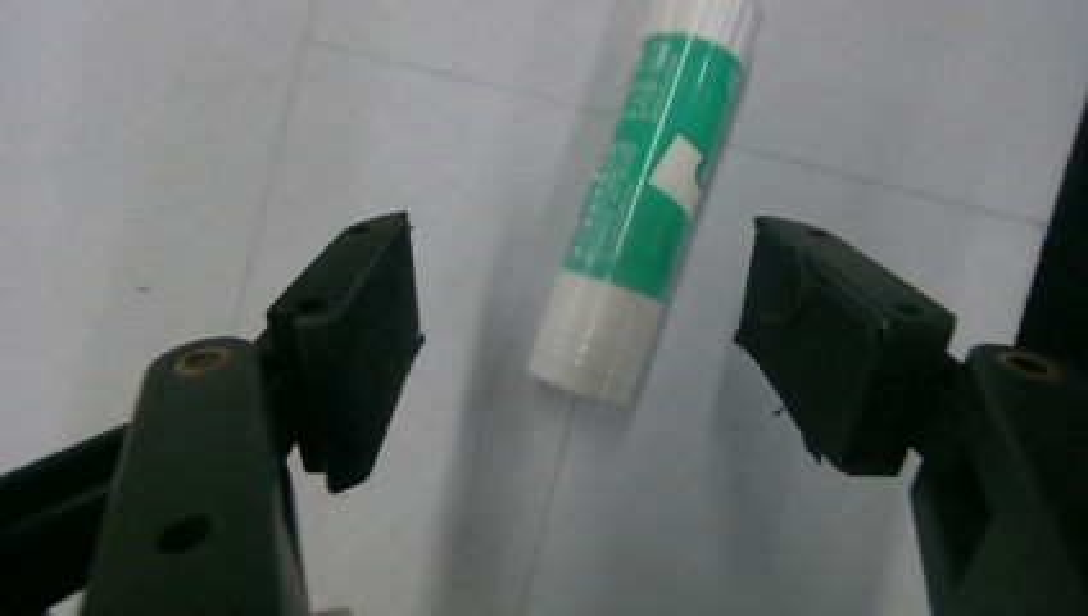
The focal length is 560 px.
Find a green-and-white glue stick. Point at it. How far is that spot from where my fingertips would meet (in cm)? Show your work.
Where the fingertips would meet: pixel (568, 284), depth ≈ 10.8 cm
Green-and-white glue stick: pixel (606, 304), depth ≈ 12.1 cm
Ahead = object depth − fingertip depth = 12.1 − 10.8 = 1.3 cm
Right of the fingertips ≈ 0.9 cm
Down from the fingertips ≈ 0.4 cm
Total distance = √(ahead² + right² + down²) = √(1.3² + 0.9² + 0.4²) = 1.6 cm
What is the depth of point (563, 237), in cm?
14.4
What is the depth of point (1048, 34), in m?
0.14
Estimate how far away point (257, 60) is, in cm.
14.5
